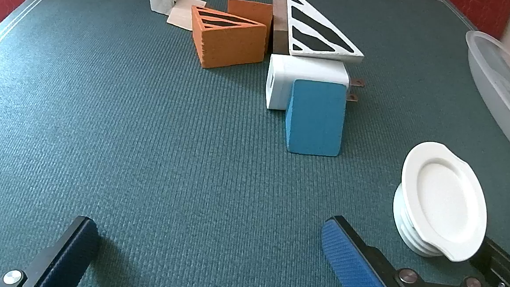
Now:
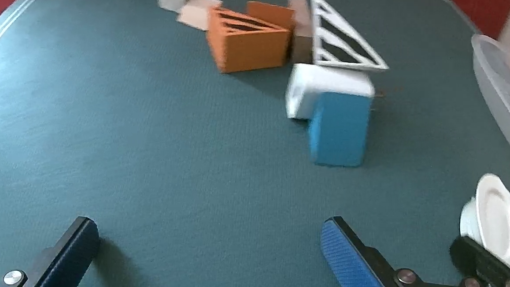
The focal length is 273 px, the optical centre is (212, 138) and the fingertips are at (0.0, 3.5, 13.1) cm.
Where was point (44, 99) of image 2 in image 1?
[38, 96]
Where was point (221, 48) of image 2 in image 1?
[201, 44]
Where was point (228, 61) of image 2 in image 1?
[208, 56]
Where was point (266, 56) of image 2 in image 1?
[246, 52]
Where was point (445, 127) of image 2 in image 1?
[436, 119]
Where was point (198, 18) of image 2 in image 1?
[184, 18]
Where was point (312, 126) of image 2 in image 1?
[287, 115]
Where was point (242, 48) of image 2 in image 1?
[220, 43]
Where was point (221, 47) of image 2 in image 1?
[201, 42]
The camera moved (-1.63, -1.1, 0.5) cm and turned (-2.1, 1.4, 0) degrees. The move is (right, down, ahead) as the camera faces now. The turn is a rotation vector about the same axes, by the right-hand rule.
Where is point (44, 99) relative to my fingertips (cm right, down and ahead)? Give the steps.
Match in image 1: (38, 96)
Lens distortion: too large to triangulate
Depth ≈ 15.8 cm
Right of the camera ≈ -11.4 cm
Down from the camera ≈ -2.6 cm
From the fingertips = (right, down, depth) − fingertips = (-11.4, -2.6, 15.8) − (0.0, 3.5, 13.1) = (-11.4, -6.1, 2.7) cm
If I closed now, would that point be between the fingertips? no
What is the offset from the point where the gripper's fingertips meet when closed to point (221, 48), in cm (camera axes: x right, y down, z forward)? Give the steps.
Match in image 1: (201, 44)
Lens distortion: small
Without the rotation = (201, 44) rotated by (2.1, -1.4, 0) degrees = (194, 33)
Disparity in x = 194 − 221 = -27 px
Pixels from centre = 194 − 212 = -18 px
Depth = (focal length × move right − pixels from centre × move ahead) ÷ disparity = (273 × (-1.63) − (-18) × 0.5) ÷ (-27) = (-444.99 − (-9)) ÷ (-27) = -435.99 ÷ (-27) = 16.1 cm
Right of the camera ≈ 0.5 cm
Down from the camera ≈ -5.5 cm
From the fingertips = (right, down, depth) − fingertips = (0.5, -5.5, 16.1) − (0.0, 3.5, 13.1) = (0.5, -9.0, 3.0) cm
If I closed now, would that point be between the fingertips? no
